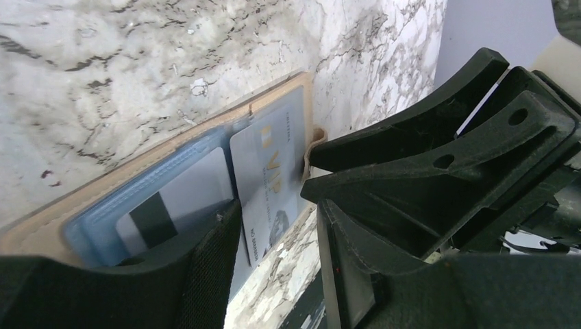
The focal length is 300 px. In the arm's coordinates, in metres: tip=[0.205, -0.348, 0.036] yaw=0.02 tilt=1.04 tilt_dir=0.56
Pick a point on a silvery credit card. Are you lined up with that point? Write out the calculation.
Silvery credit card: at (267, 160)
Where the gripper would land if lowered straight down: (247, 194)
Gap right in the picture ≈ 0.017 m
Gap up in the picture ≈ 0.014 m
Picture right, in the arm's axes = (cos(yaw), sin(yaw)) = (cos(0.02), sin(0.02)) = (1.000, 0.020)
Picture up, in the arm's axes = (-sin(yaw), cos(yaw)) = (-0.020, 1.000)
Move = gap right * picture right + gap up * picture up = 0.017 * (1.000, 0.020) + 0.014 * (-0.020, 1.000) = (0.017, 0.014) m
Target = tip + move = (0.205, -0.348) + (0.017, 0.014) = (0.222, -0.334) m
Length of the move = sqrt(0.017^2 + 0.014^2) = 0.022 m
Lined up (within 0.02 m)? 0.022 >= 0.02, so no
